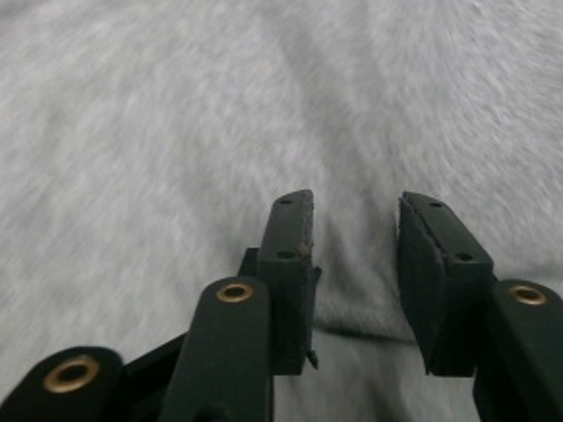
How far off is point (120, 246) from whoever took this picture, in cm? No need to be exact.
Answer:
15cm
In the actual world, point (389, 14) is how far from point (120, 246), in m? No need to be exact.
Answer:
0.13m
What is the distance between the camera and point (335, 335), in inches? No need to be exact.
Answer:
4in
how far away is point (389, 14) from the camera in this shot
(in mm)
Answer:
164mm
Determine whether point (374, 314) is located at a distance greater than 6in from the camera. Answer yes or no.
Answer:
No
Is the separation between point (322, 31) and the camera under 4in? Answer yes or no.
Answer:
No
